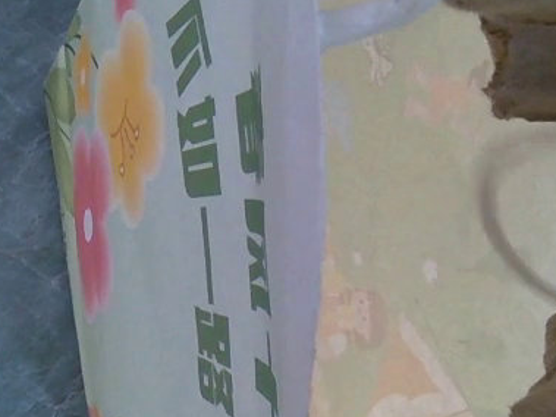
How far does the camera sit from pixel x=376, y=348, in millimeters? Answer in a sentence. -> From where the picture was taken, pixel x=376, y=348 is about 362 millimeters away.
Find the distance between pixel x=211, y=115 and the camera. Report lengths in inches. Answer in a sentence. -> In this image, the depth of pixel x=211, y=115 is roughly 5.0 inches.
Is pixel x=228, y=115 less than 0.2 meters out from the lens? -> yep
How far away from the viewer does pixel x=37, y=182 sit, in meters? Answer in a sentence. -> In camera coordinates, pixel x=37, y=182 has a depth of 0.300 meters.
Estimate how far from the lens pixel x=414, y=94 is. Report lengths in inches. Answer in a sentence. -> The estimated depth of pixel x=414, y=94 from the camera is 15.9 inches.
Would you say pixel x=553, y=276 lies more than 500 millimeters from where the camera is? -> nope
